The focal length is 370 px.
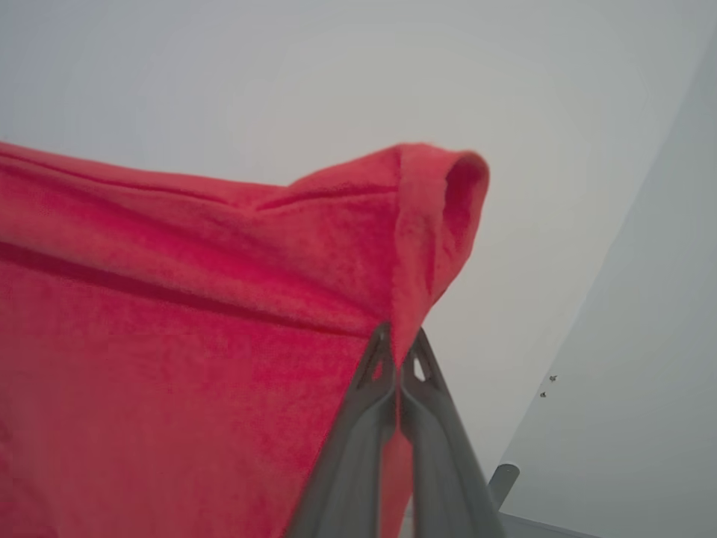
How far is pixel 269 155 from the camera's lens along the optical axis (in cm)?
40.2

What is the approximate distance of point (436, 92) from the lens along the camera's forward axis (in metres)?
0.360

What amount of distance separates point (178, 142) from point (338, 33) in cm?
20.0

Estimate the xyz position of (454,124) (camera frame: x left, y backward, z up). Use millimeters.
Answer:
(-98, -368, 147)

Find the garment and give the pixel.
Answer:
(141,300)

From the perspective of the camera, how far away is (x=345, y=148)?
1.280 feet

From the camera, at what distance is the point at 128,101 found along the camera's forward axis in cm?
39.2

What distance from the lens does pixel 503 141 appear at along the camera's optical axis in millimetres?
368

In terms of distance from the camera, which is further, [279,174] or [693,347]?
[693,347]

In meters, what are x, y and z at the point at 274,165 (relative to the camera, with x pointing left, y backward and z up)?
(0.089, -0.406, 0.110)

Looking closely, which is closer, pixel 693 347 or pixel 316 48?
pixel 316 48

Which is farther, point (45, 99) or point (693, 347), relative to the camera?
point (693, 347)

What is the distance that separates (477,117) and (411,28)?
10.4cm

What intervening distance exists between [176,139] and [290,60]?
0.482 ft

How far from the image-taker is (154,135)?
404 mm

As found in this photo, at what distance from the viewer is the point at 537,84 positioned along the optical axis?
345mm

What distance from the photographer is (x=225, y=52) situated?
36.4cm

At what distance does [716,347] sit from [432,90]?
0.552 m
